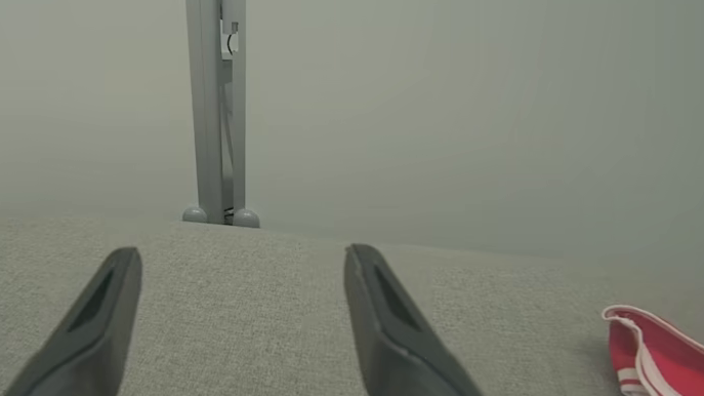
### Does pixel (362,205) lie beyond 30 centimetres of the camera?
Yes

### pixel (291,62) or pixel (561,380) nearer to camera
pixel (561,380)

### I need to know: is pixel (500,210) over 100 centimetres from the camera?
No

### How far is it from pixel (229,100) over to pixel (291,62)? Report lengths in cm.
9.7

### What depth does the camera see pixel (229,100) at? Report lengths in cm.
65.6

